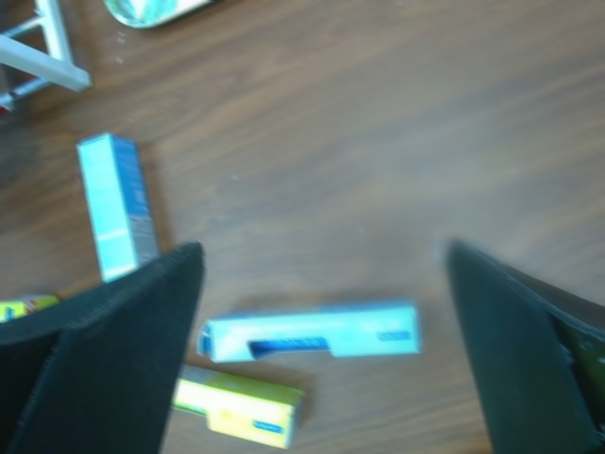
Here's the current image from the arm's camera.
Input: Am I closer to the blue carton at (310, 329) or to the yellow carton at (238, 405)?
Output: The blue carton.
